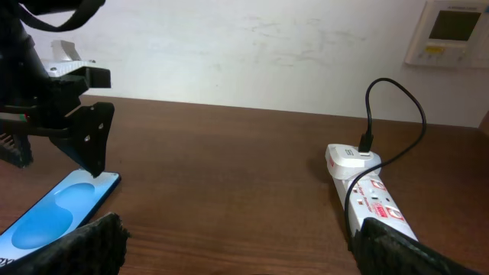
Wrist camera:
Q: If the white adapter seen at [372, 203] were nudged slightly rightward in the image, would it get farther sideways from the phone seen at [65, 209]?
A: yes
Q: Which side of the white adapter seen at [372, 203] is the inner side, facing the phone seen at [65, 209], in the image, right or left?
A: left
